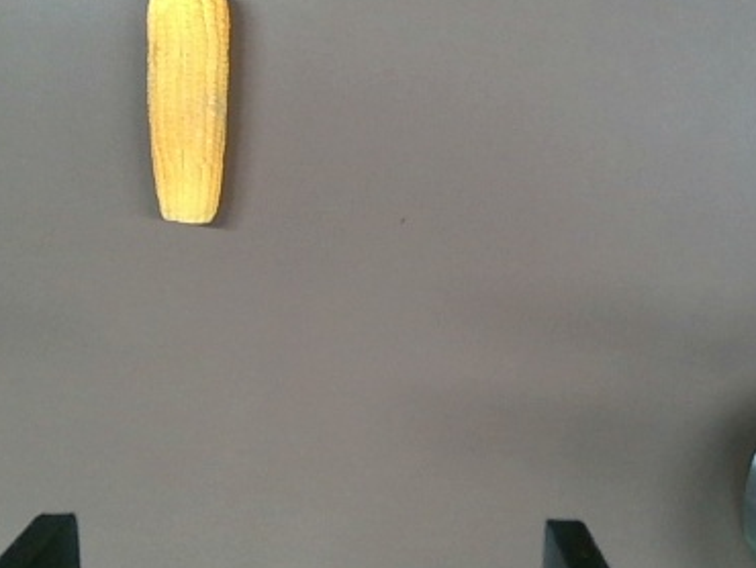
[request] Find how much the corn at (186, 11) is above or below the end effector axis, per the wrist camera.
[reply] 16.8 cm up
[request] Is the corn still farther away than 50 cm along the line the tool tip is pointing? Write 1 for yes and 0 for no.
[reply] 0
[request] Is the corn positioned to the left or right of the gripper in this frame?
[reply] Left
